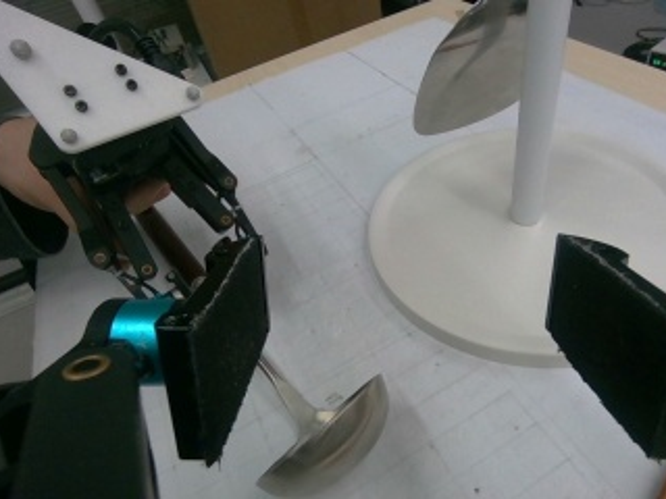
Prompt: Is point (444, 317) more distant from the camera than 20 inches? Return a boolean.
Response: false

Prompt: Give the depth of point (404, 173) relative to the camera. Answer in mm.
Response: about 348 millimetres

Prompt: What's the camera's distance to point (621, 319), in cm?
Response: about 8 centimetres

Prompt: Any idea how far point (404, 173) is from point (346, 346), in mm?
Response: about 150 millimetres

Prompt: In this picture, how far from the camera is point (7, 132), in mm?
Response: about 282 millimetres

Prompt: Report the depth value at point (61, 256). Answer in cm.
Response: about 39 centimetres

